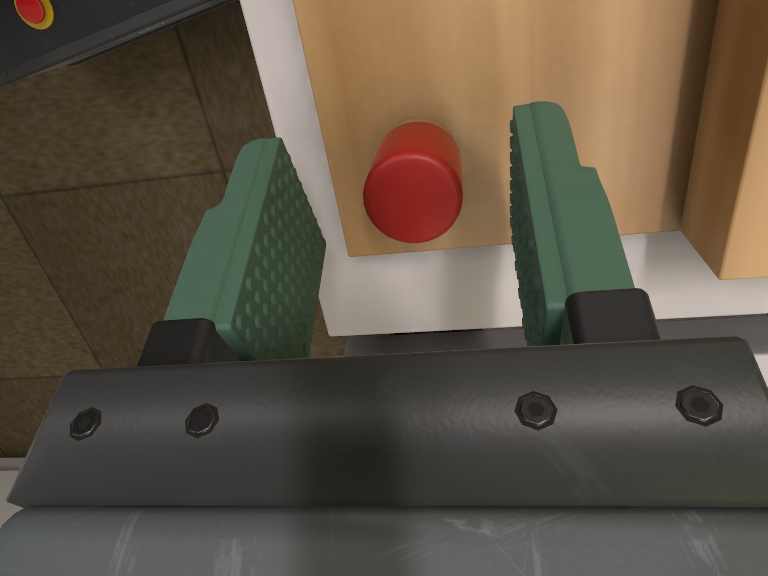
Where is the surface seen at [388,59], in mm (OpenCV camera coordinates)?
(1, -65, 149)

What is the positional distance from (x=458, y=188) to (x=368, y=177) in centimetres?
2.3

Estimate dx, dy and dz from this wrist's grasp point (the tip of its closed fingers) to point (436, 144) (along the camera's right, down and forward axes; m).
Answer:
(0.008, -0.012, 0.006)

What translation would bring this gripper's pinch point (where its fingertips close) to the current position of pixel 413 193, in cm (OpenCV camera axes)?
(0.2, 0.2, 0.3)

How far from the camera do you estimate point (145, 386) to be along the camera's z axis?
2.94 inches

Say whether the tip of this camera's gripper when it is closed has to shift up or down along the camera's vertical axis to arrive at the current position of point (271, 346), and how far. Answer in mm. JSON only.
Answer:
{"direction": "down", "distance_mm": 37}

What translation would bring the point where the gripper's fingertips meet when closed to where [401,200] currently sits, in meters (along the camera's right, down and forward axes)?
(-0.001, 0.003, 0.005)

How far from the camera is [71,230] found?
43.82 inches

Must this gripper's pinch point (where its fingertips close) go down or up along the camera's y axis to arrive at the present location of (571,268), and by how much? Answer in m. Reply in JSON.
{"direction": "down", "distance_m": 0.023}

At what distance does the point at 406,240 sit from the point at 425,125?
0.033 metres

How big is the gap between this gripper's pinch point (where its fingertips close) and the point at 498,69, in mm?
49

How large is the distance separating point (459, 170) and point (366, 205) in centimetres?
2.6

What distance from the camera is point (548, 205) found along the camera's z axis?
90 millimetres

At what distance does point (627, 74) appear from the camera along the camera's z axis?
144mm

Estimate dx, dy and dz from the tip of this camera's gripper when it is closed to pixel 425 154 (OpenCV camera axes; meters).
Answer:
(0.005, -0.007, -0.002)

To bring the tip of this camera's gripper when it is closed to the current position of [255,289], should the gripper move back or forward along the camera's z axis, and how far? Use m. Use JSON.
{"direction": "back", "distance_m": 0.030}

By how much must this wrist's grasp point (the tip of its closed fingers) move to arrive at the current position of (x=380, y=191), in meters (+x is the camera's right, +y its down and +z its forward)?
(-0.006, 0.001, 0.004)

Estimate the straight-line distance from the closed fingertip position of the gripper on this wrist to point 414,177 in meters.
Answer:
0.003

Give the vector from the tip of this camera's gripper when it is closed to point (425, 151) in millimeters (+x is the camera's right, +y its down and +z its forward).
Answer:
(5, -8, -1)

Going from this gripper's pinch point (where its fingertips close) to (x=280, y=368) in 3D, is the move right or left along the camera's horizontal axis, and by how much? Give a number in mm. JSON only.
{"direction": "left", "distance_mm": 20}
